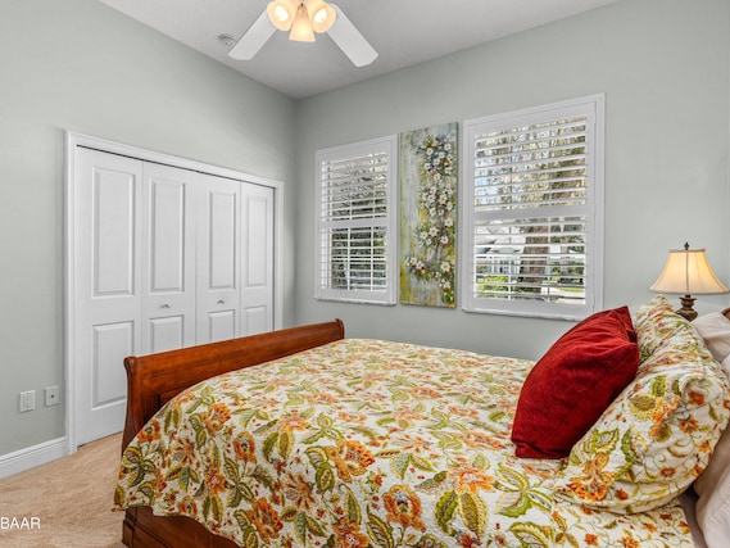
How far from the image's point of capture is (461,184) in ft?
10.9

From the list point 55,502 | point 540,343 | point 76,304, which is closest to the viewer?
point 55,502

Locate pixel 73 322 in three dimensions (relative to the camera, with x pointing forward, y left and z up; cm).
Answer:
(257, 185, -31)

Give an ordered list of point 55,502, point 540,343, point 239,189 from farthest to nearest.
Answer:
point 239,189
point 540,343
point 55,502

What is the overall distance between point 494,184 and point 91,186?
2.83m

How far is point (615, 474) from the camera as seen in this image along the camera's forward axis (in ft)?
3.06

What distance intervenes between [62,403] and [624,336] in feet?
10.0

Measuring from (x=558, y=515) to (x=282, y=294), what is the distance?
3.47m

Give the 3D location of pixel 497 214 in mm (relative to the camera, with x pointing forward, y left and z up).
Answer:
(3188, -996, 447)

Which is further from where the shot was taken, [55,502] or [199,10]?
[199,10]

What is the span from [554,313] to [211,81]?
3.26 m

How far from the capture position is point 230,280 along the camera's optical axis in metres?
3.65

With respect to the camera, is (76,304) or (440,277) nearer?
(76,304)

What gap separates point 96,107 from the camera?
268 cm

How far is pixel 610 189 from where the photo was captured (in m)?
2.81

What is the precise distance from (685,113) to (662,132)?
145 mm

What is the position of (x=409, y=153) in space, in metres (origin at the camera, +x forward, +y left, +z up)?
(3.58, -0.38, 1.03)

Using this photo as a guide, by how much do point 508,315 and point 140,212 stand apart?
281cm

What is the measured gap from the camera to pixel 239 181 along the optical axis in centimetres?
371

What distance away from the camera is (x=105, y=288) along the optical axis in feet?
9.08

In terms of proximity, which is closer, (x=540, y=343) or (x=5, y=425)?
(x=5, y=425)

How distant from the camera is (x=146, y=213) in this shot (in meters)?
3.00

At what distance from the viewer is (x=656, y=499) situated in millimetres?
928
